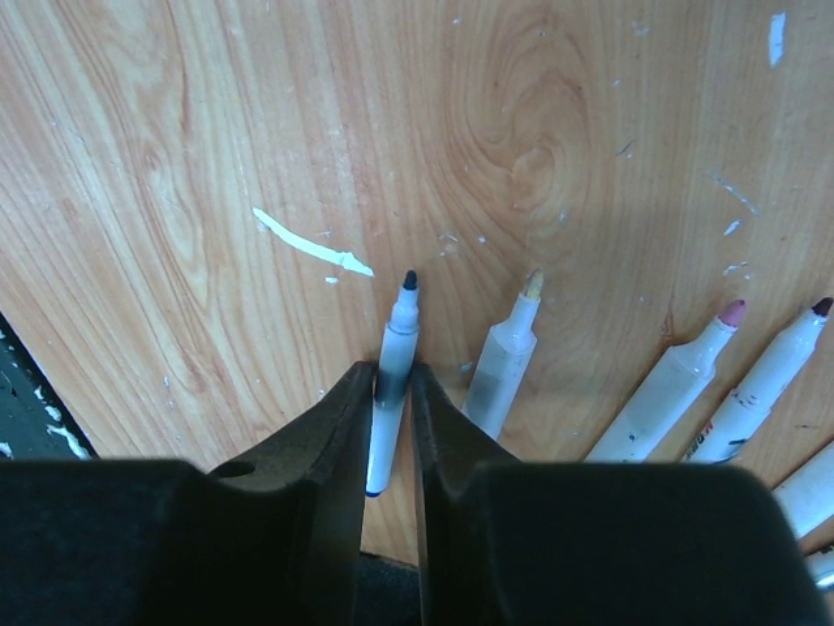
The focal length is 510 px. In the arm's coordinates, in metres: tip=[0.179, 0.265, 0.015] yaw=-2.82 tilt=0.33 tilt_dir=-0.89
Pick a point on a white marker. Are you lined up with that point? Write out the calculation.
White marker: pixel (400, 335)
Spot straight below the gripper: (391, 376)
Error right in the picture ~ 0.003 m
Error up in the picture ~ 0.018 m
Picture right, in the arm's axes = (cos(yaw), sin(yaw)) = (cos(-2.82), sin(-2.82)) = (-0.949, -0.316)
Picture up, in the arm's axes = (-sin(yaw), cos(yaw)) = (0.316, -0.949)
Move = error right * picture right + error up * picture up = 0.003 * (-0.949, -0.316) + 0.018 * (0.316, -0.949) = (0.003, -0.018) m
Target = tip + move = (0.179, 0.265) + (0.003, -0.018) = (0.182, 0.247) m
Length of the move = sqrt(0.003**2 + (-0.018)**2) = 0.018 m
Lined up (within 0.02 m)? 0.018 < 0.02, so yes
